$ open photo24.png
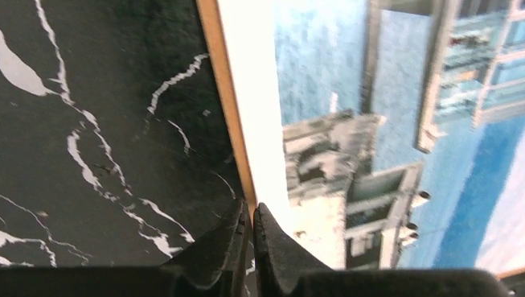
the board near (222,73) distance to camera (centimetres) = 12
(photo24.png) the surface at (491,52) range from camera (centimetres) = 13
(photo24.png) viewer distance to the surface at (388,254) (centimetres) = 21
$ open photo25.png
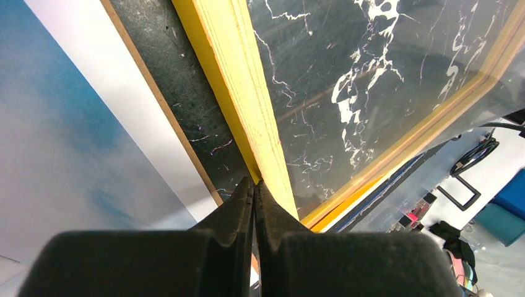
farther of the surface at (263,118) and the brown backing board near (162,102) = surface at (263,118)
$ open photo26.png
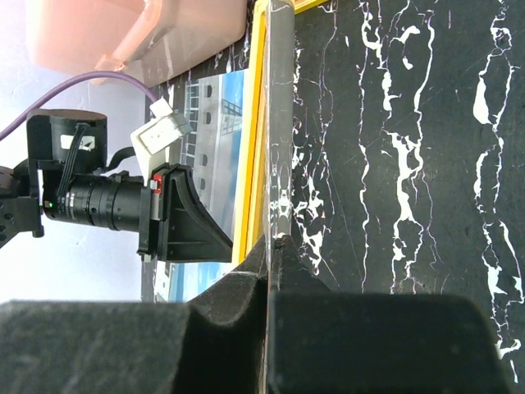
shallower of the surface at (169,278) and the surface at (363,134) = surface at (363,134)
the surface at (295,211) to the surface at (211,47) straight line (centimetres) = 26
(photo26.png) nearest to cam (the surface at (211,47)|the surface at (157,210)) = surface at (157,210)
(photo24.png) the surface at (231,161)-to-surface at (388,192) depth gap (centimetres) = 3
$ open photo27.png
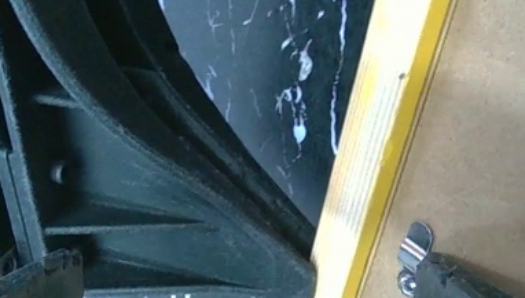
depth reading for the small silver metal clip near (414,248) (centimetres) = 15
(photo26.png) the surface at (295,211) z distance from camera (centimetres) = 34
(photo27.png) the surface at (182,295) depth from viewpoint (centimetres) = 30
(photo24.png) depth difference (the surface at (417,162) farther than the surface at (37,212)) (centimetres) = 3
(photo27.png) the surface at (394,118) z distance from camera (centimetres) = 14
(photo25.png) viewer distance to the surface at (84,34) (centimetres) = 7
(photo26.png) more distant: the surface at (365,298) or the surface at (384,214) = surface at (384,214)
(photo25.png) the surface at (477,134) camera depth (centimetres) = 64
